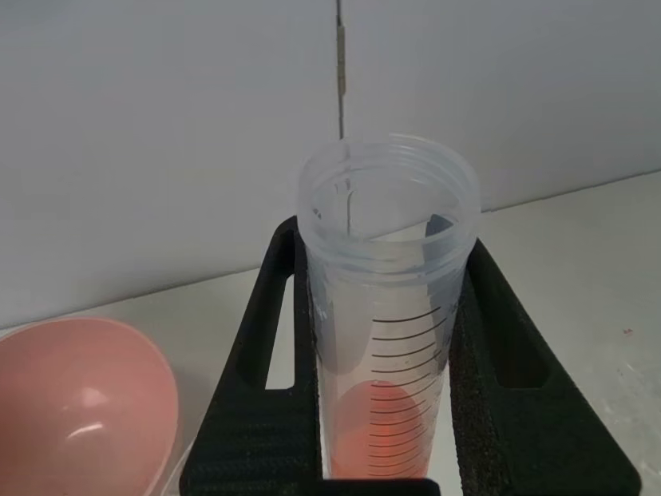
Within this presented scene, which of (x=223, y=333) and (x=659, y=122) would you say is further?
(x=659, y=122)

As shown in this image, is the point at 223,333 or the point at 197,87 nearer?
the point at 197,87

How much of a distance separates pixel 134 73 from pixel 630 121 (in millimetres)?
402

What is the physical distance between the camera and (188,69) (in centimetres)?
29.9

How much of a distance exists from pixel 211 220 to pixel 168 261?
5.3 cm

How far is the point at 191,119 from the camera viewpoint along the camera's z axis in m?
0.32

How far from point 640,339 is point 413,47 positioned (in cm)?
27.4

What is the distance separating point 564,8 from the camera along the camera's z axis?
34.2cm

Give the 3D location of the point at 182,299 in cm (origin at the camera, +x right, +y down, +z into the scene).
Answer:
(-12.2, 4.2, 42.5)

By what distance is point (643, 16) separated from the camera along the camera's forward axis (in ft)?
1.20

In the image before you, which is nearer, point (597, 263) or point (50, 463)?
point (50, 463)

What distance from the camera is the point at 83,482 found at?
327 mm

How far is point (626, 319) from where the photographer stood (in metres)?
0.40

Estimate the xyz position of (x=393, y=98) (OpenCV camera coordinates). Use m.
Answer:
(0.044, -0.104, 0.358)

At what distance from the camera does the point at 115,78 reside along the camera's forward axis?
29.0 cm

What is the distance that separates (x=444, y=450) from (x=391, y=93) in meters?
0.24

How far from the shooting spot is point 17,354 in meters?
0.32

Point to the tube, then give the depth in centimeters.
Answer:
(385, 348), 10.6 centimeters
